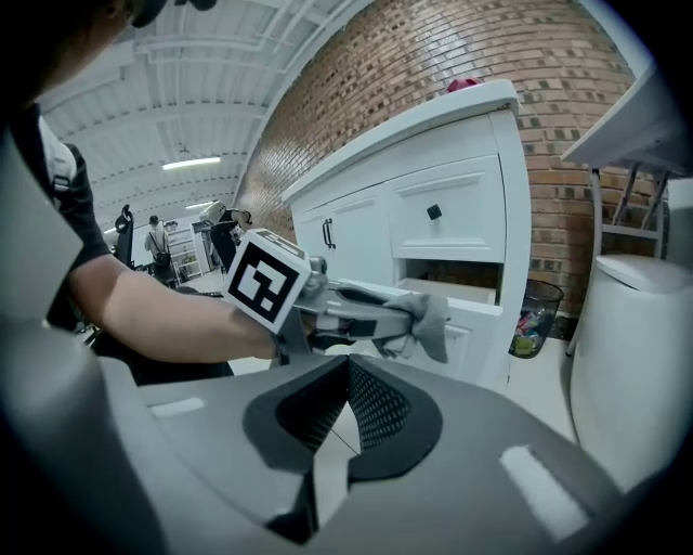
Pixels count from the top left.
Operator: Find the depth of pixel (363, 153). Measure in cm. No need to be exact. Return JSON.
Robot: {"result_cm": 42}
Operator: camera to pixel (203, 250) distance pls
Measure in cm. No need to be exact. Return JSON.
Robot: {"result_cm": 431}
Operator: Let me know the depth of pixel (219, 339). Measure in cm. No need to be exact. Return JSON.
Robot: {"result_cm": 13}
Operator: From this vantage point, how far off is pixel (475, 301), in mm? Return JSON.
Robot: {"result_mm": 350}
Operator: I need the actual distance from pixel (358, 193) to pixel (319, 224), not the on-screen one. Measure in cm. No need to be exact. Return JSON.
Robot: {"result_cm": 27}
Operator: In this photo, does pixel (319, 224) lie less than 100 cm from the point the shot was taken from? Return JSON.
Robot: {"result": true}
